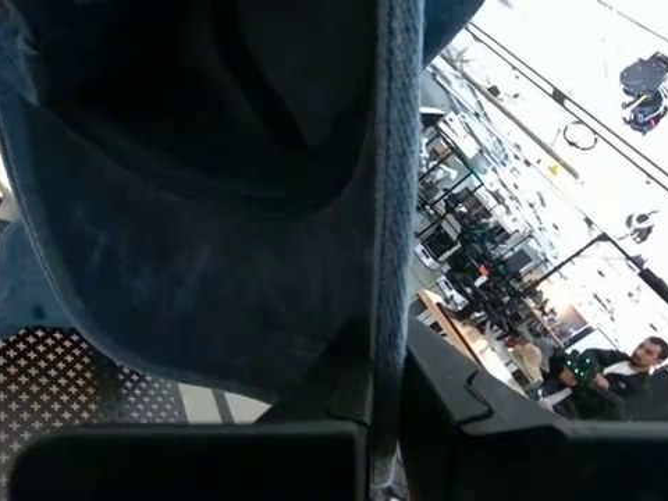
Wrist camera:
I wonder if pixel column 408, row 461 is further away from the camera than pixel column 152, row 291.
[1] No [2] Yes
1
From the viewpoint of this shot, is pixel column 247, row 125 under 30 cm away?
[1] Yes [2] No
1
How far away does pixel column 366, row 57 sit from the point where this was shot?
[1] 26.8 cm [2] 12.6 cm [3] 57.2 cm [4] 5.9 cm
2
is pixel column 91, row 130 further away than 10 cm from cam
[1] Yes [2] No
1
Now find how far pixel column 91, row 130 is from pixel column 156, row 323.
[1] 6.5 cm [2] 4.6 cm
1
